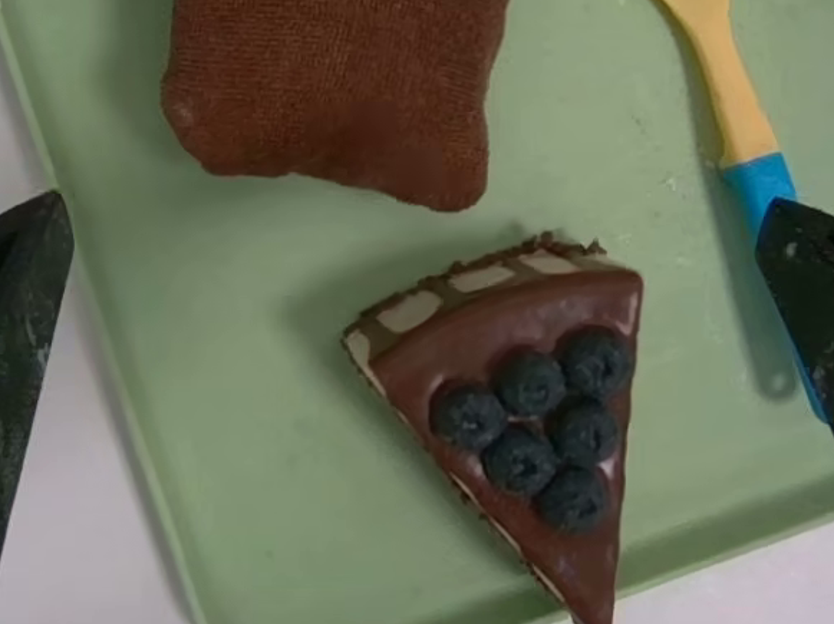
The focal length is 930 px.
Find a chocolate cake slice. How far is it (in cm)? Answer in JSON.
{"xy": [494, 353], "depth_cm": 21.6}
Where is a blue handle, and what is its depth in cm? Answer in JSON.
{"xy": [748, 184], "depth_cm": 25.4}
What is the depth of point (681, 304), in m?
0.266
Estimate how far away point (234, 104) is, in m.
0.208
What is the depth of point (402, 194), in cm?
22.9
